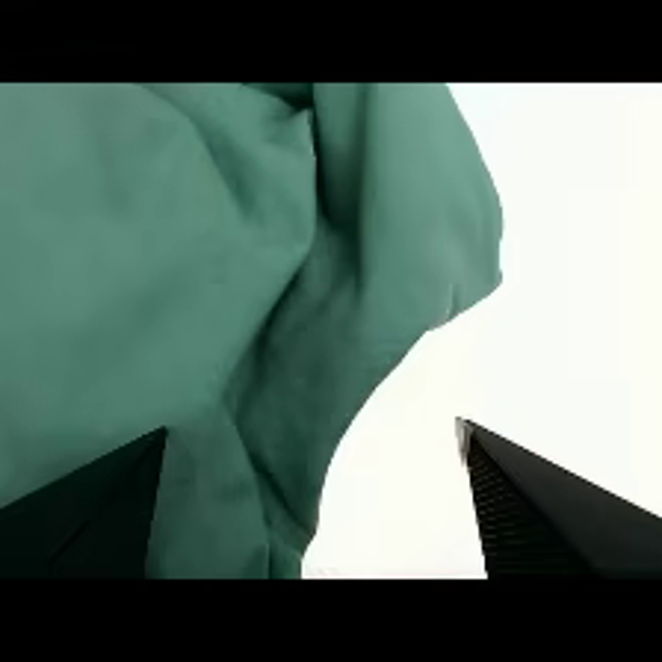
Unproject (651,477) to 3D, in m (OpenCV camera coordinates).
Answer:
(0.094, 0.037, 0.195)

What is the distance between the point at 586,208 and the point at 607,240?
0.44 inches

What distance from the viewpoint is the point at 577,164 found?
0.209 metres

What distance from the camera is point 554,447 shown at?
0.656 ft

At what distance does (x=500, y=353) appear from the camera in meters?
0.205

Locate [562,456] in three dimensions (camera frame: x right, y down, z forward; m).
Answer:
(0.071, 0.032, 0.199)

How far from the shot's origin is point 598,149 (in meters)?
0.209

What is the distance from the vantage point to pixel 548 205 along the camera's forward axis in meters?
0.208

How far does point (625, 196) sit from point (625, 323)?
0.123 ft

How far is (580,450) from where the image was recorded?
199mm

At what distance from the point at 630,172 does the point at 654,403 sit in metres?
0.067

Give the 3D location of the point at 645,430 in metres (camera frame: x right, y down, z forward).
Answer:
(0.094, 0.024, 0.197)

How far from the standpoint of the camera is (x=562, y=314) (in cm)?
20.4

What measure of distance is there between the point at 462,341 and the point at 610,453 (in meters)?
0.051

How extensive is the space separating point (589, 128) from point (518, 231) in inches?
1.50

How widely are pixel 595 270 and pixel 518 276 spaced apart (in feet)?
0.072

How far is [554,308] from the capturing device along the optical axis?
205 millimetres

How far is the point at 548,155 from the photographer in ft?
0.689
